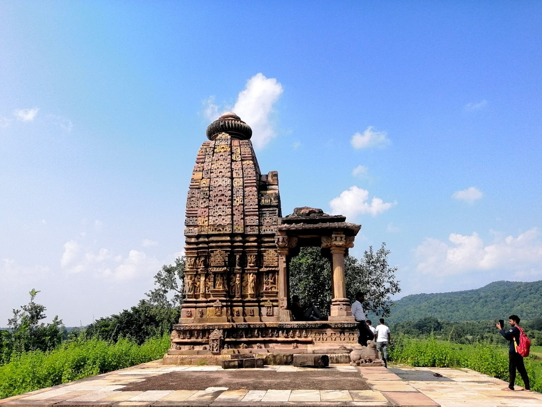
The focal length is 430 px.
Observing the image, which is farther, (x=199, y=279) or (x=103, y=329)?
(x=103, y=329)

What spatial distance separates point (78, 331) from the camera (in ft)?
65.2

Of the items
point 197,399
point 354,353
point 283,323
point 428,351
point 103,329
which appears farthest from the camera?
point 103,329

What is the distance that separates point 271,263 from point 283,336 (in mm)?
2066

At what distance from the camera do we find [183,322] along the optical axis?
36.6 feet

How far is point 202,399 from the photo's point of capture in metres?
4.69

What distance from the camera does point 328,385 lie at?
5.53 meters

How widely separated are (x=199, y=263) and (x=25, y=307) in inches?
824

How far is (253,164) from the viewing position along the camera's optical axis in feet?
42.2

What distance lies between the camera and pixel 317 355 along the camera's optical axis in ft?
25.4

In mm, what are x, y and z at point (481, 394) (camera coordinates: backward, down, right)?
(-6826, 3051, 3362)

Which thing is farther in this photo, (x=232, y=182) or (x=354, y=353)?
(x=232, y=182)

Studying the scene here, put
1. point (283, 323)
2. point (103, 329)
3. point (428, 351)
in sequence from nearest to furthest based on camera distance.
point (283, 323) → point (428, 351) → point (103, 329)

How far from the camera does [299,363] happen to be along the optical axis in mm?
7678

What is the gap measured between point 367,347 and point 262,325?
273 centimetres

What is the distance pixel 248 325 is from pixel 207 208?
3602 mm

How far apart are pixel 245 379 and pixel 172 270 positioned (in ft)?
84.5

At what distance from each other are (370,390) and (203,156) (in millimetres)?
9517

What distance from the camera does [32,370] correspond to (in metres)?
8.15

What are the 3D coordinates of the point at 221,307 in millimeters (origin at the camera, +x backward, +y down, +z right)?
(-11086, 2707, -1278)

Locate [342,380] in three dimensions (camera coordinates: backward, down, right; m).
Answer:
(-5.93, 2.46, 1.00)

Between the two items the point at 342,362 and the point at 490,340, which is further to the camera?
the point at 490,340

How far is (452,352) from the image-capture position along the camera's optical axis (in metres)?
12.3
